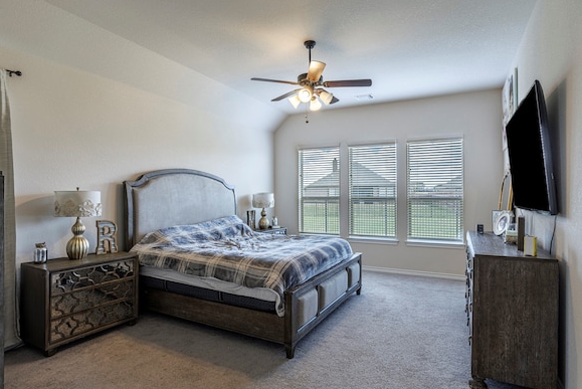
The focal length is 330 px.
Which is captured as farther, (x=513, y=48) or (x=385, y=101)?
(x=385, y=101)

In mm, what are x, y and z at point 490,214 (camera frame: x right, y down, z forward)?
(2887, 293, 4892)

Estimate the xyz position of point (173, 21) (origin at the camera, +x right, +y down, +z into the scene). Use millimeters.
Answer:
(-1034, -1518, 2947)

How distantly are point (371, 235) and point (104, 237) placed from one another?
4051 millimetres

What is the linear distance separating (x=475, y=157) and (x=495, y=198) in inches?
25.7

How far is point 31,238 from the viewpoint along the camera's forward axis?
2.97m

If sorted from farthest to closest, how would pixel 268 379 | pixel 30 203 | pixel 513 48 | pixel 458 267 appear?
pixel 458 267 > pixel 513 48 > pixel 30 203 > pixel 268 379

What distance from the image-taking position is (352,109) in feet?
19.0

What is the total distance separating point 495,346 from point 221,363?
191cm

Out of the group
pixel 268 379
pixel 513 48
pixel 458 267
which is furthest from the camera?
pixel 458 267

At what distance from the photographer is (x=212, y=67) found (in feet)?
13.3

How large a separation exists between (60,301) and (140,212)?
1.28 metres

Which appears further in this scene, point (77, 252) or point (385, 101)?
point (385, 101)

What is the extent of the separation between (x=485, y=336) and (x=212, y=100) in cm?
423

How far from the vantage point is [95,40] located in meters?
3.18

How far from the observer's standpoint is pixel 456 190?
5.14m

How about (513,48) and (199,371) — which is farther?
(513,48)

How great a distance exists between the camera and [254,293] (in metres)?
2.80

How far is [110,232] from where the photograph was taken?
347cm

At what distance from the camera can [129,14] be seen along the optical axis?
2.83 m

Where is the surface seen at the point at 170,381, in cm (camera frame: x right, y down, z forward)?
(-84, 130, 229)

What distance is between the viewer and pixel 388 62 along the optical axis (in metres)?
3.87

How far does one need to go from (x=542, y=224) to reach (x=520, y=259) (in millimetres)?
708
